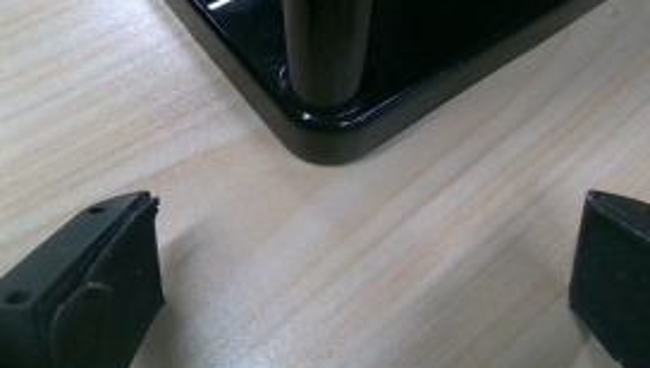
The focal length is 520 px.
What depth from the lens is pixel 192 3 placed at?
0.124m

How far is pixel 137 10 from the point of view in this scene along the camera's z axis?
13.7 cm

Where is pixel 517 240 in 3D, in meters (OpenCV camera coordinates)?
(0.040, 0.012, 0.108)

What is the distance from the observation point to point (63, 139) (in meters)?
0.118

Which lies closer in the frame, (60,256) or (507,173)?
(60,256)

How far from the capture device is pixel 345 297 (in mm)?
102

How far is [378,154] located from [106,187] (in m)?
0.061

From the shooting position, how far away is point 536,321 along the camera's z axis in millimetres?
100

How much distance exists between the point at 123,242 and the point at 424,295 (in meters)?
0.058

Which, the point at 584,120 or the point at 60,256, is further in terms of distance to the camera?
the point at 584,120

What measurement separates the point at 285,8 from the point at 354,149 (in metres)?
0.035

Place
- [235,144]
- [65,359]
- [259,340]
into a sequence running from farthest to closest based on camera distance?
[235,144]
[259,340]
[65,359]

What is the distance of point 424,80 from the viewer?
0.370 feet

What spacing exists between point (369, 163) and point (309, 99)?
0.022m

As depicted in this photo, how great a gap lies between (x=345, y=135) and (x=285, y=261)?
29mm

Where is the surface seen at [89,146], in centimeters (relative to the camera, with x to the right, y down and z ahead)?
(-5.4, -0.8, 11.7)

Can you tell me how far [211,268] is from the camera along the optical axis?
10.4 centimetres

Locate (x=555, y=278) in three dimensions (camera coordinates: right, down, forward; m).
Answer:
(0.046, 0.019, 0.105)

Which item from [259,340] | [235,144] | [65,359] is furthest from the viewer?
[235,144]

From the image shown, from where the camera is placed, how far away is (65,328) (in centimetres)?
6.1

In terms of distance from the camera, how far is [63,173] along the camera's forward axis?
0.114 meters
